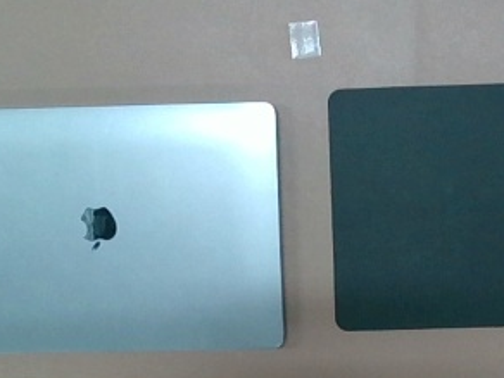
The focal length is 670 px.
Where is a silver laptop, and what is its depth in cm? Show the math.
Position in the image: (92, 226)
Edge pixels: (99, 108), (105, 349)
Apparent size = sqrt((105 - 99)^2 + (349 - 108)^2) = 241 px
Physical size ≈ 20.9 cm
Distance = focal length * physical size / apparent size = 670 * 20.9 / 241 = 58.1 cm
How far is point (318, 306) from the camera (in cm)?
58.2
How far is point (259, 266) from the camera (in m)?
0.571
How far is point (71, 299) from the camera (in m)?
0.580
